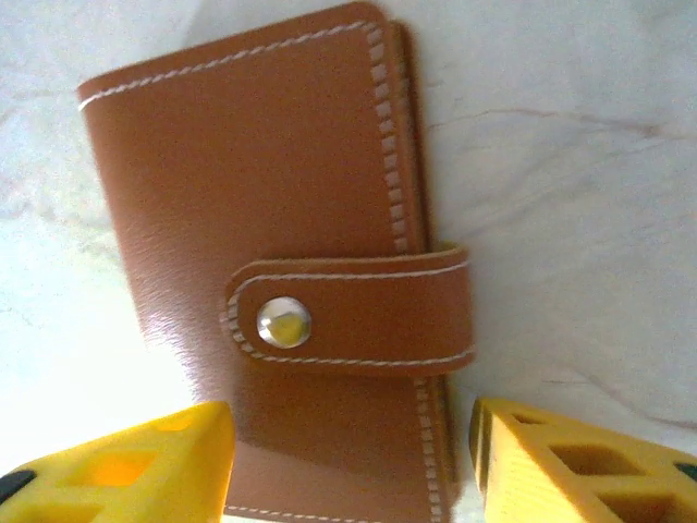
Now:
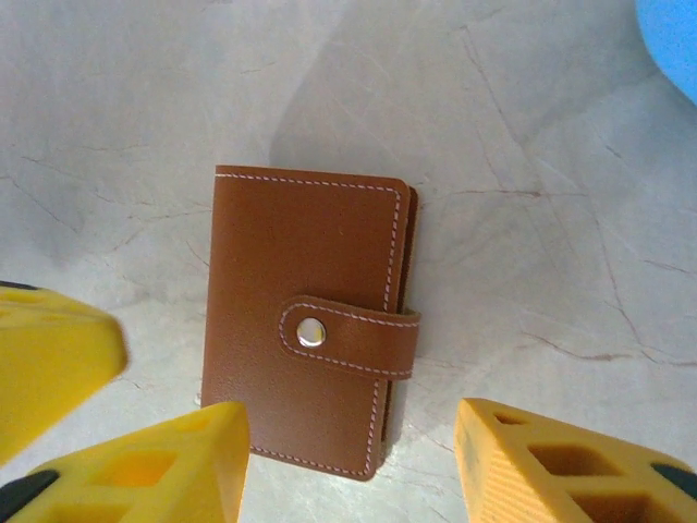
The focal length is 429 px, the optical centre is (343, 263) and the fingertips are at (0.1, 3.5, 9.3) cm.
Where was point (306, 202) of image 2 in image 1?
[219, 100]
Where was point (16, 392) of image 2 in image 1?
out of view
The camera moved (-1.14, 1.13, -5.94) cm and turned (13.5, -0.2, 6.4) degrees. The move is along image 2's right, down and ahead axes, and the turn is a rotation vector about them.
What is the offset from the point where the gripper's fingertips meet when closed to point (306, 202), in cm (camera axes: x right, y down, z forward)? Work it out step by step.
Match in image 1: (219, 100)
Lens distortion: small
Without the rotation = (219, 100) rotated by (-13.5, 0.2, -6.4) degrees = (216, 222)
Disparity in x = 216 - 306 = -90 px
Pixels from centre = 216 - 343 = -127 px
Depth = (focal length * move right - pixels from centre * move ahead) / disparity = (429 * (-1.14) - (-127) * (-5.94)) / (-90) = (-489.06 - 754.38) / (-90) = -1243.44 / (-90) = 13.8 cm
Right of the camera = (x - centre x) * depth / focal length = (306 - 343) * 13.8 / 429 = -1.2 cm
Down from the camera = (y - centre y) * depth / focal length = (202 - 263) * 13.8 / 429 = -2.0 cm
Offset = (right, down, depth) - fingertips = (-1.2, -2.0, 13.8) - (0.1, 3.5, 9.3) = (-1.3, -5.5, 4.5) cm
If I closed now, would that point be between the fingertips? no
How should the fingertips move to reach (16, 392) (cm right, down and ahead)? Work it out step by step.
Match in image 1: out of view, so can't triangulate
Depth ≈ 9.1 cm
Right of the camera = (x - centre x) * depth / focal length = (16 - 343) * 9.1 / 429 = -6.9 cm
Down from the camera = (y - centre y) * depth / focal length = (392 - 263) * 9.1 / 429 = 2.7 cm
Offset = (right, down, depth) - fingertips = (-6.9, 2.7, 9.1) - (0.1, 3.5, 9.3) = (-7.0, -0.8, -0.2) cm
If I closed now, would that point be between the fingertips? no
